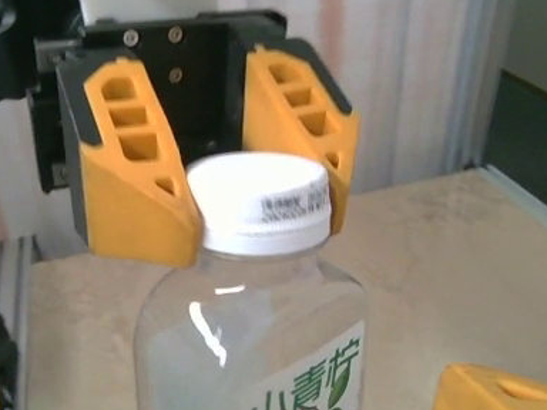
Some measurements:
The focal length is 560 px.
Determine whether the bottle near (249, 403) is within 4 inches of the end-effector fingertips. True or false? True.
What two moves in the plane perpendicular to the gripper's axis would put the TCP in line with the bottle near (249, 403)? Right by 0.4 inches, down by 1.6 inches.
